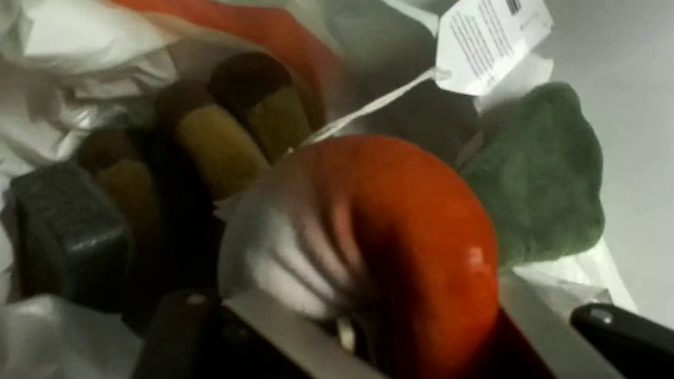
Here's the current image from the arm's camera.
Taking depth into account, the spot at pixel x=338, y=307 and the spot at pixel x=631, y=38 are 16.5 centimetres apart.
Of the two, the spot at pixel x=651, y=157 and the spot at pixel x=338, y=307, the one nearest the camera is the spot at pixel x=338, y=307.
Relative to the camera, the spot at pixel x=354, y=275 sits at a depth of 11.8 centimetres.
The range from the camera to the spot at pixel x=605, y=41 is 21.5 centimetres.
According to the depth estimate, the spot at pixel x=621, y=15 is 21.0 centimetres from the camera.
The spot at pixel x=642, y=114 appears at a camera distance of 22.4 centimetres.
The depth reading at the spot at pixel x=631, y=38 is 21.3 centimetres.
